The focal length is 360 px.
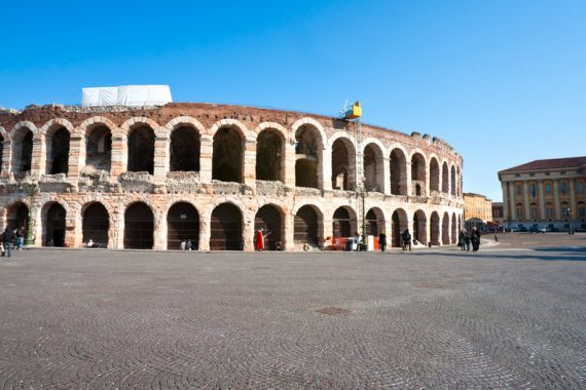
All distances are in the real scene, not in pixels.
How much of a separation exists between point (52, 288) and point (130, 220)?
52.3 ft

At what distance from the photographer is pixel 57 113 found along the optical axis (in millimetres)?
23675

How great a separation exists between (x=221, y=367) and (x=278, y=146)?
2467 centimetres

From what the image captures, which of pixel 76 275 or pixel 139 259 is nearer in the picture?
pixel 76 275

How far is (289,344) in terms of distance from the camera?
493 centimetres

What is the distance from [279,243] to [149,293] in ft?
54.4

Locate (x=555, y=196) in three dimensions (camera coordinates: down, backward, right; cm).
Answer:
(23, -8212, 5650)

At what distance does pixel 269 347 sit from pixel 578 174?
316 feet

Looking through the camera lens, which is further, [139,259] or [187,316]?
[139,259]

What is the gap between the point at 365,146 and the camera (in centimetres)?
2924

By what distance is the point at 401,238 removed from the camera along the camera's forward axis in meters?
30.3

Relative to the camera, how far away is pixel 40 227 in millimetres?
23035

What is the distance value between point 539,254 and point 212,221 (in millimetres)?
20623

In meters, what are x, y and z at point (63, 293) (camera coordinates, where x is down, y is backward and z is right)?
(2.24, -7.92, -5.27)

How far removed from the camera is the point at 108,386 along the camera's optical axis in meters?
3.50

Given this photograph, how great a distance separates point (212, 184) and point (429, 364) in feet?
67.0

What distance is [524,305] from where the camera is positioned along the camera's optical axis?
7.83 metres

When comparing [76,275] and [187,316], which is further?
[76,275]

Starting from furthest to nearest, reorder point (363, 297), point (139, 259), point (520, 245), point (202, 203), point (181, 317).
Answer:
point (520, 245)
point (202, 203)
point (139, 259)
point (363, 297)
point (181, 317)

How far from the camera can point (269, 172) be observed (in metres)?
30.4

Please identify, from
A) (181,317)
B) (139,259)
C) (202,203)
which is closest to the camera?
(181,317)

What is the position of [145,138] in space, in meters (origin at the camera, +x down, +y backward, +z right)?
(-4.44, -27.08, -11.49)

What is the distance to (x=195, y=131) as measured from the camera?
27.4 m
